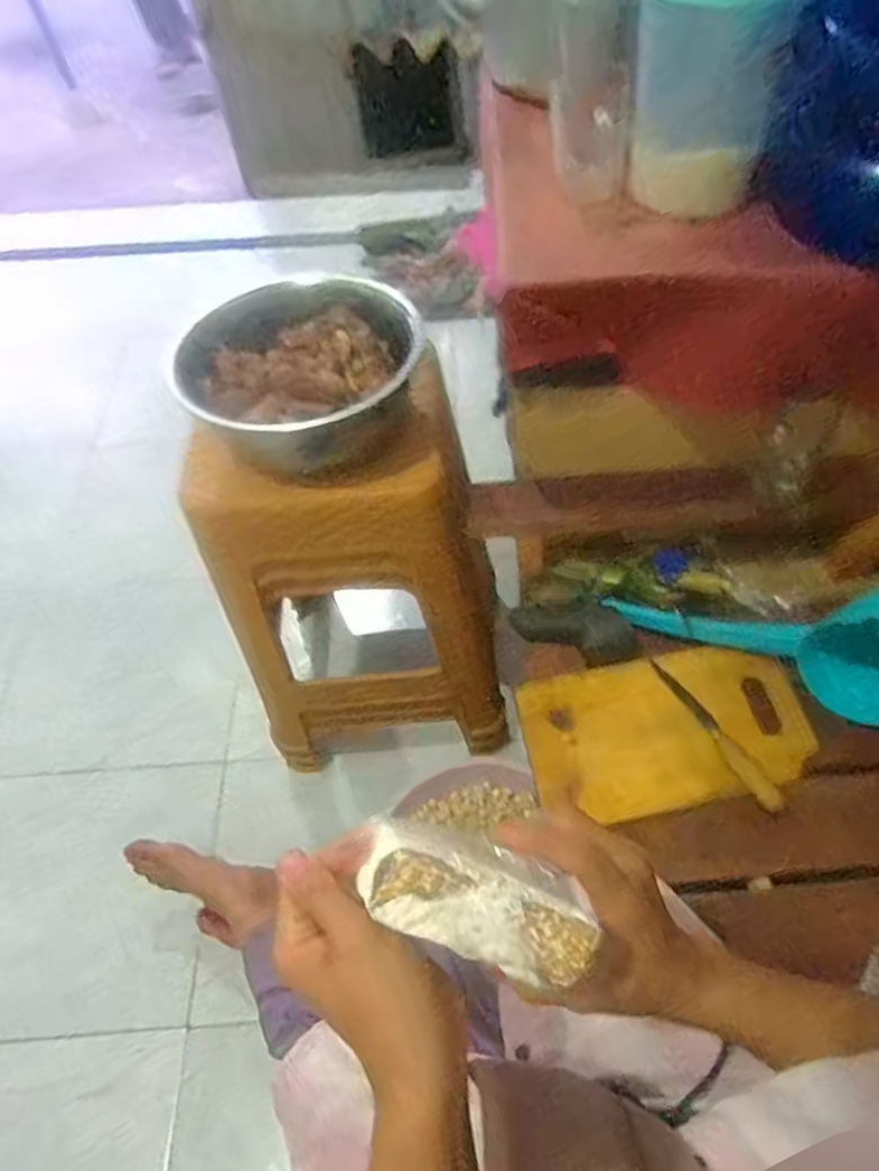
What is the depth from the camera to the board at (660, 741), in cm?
76.4
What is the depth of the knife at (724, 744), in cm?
74.6
